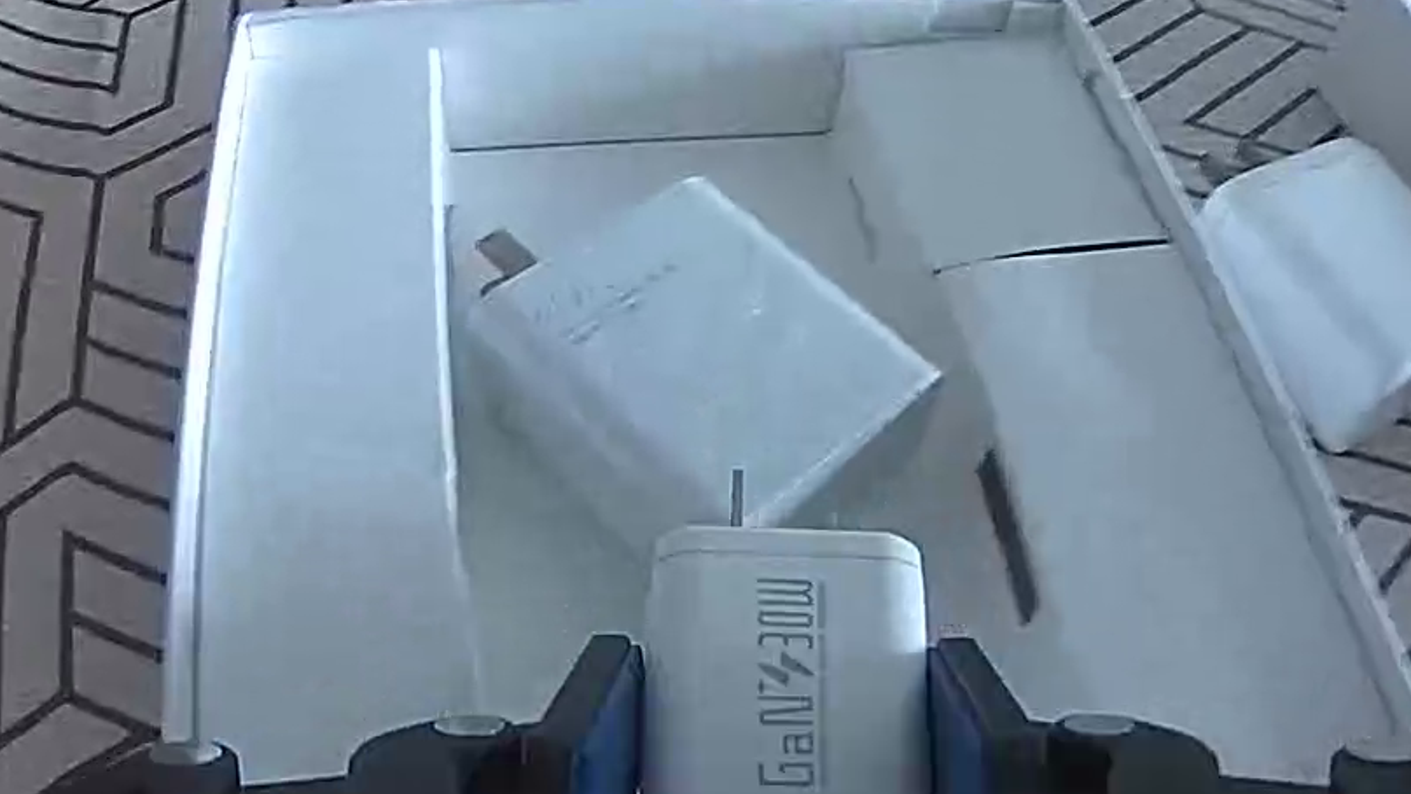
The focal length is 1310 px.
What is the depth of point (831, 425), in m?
0.203
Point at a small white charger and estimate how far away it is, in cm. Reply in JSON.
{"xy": [785, 682], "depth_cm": 13.0}
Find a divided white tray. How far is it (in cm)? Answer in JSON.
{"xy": [313, 263], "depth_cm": 20.7}
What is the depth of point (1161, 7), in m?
0.344
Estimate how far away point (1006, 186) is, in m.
0.243
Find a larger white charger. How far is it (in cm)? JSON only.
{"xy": [698, 350], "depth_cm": 20.9}
